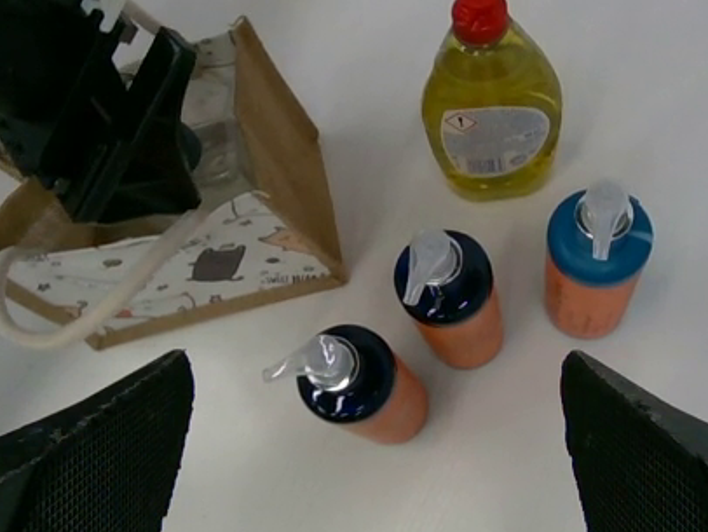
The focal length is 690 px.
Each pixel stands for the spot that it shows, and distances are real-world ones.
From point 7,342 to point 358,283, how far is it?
1.015ft

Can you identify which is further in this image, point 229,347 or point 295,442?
point 229,347

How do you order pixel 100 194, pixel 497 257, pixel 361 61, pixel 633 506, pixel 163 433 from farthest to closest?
pixel 361 61
pixel 497 257
pixel 100 194
pixel 163 433
pixel 633 506

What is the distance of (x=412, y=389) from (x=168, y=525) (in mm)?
224

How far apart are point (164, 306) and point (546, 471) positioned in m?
0.310

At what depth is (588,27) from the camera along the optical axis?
557mm

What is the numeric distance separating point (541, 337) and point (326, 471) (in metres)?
0.181

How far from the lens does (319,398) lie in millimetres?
361

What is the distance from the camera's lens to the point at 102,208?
0.337 metres

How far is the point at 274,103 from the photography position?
0.490 meters

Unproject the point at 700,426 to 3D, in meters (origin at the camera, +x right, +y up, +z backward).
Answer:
(0.052, -0.024, -0.099)

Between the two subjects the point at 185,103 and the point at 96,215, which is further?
the point at 185,103

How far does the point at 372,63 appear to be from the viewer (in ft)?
1.965

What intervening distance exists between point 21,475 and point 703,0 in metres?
0.610

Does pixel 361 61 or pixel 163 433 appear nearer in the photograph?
pixel 163 433

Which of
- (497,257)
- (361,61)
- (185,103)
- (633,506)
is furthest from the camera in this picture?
(361,61)

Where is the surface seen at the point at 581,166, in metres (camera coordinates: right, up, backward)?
(0.176, 0.077, -0.518)

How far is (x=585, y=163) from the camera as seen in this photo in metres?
0.518

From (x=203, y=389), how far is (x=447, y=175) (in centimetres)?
25.0

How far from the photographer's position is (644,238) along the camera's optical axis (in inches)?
13.84

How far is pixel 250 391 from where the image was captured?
1.723ft

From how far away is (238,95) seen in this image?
42.2 cm

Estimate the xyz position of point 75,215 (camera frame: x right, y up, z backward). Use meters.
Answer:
(-0.133, 0.024, -0.334)
